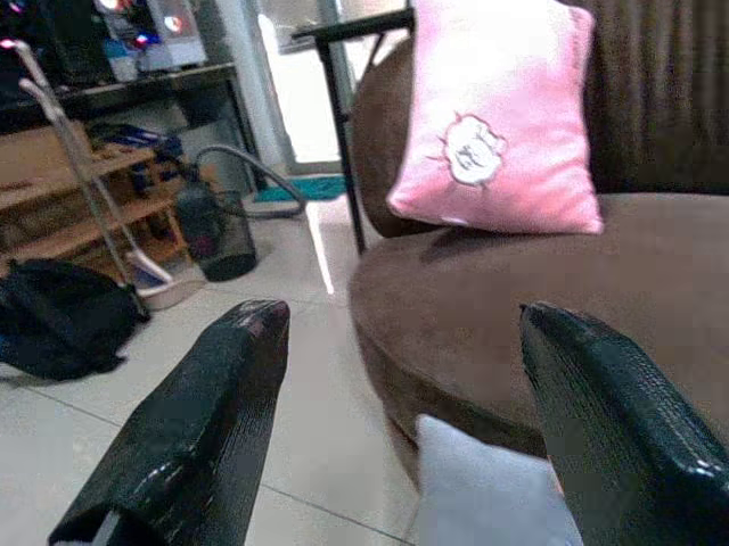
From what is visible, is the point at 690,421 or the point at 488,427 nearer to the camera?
the point at 690,421

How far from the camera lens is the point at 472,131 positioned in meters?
0.560

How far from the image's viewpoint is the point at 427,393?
1.659 ft

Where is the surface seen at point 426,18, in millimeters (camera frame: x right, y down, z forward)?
(80, -361, 657)

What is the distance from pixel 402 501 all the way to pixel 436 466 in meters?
0.381

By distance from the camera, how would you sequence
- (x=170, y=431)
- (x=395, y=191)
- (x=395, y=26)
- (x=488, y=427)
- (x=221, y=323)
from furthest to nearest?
(x=395, y=26) > (x=395, y=191) > (x=488, y=427) > (x=221, y=323) > (x=170, y=431)

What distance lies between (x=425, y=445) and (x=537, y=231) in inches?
12.14

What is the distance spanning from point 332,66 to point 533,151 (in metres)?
0.807

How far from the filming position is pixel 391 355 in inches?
21.26

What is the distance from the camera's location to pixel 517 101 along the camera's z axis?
22.57 inches

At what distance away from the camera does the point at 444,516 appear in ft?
1.355

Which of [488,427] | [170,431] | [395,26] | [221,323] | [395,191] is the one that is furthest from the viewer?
[395,26]

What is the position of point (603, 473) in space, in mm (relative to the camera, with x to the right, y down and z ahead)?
(35, 30, 69)

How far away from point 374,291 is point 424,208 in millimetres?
131

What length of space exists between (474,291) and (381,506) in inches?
17.34

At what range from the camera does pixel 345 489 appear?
80.0 centimetres

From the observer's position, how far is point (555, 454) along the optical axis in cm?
8.9

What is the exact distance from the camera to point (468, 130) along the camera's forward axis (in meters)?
0.561

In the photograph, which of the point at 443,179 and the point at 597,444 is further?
the point at 443,179

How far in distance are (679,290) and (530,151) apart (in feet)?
0.747

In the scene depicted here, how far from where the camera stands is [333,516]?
76.3 cm

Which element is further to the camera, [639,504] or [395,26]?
[395,26]

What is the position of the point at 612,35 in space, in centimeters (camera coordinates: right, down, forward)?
(37.2, -36.4, 71.0)
